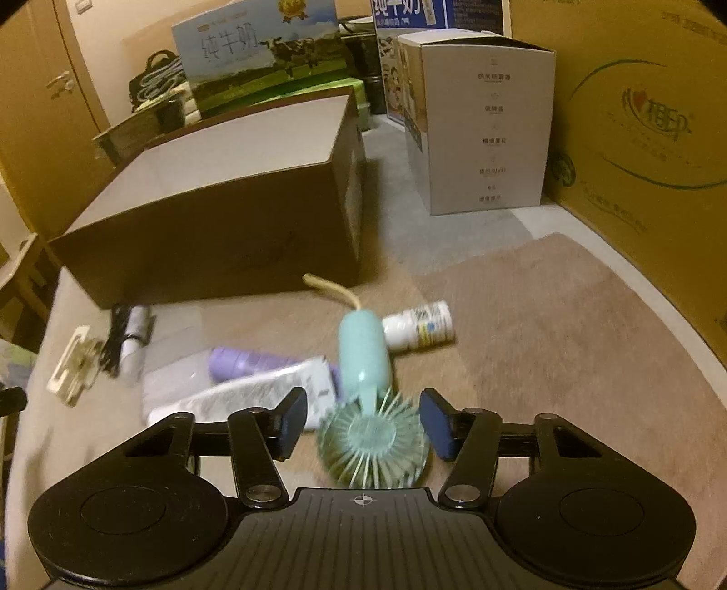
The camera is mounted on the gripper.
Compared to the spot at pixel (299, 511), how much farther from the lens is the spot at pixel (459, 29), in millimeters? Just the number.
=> 210
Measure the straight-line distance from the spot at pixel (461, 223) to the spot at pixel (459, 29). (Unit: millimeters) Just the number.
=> 229
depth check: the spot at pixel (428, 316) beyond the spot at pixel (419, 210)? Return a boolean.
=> False
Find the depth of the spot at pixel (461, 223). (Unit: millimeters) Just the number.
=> 331
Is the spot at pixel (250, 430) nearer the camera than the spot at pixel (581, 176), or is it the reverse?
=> spot at pixel (250, 430)
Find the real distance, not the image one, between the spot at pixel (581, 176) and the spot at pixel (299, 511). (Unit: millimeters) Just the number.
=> 381
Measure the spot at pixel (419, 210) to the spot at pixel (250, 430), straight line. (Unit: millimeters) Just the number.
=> 322
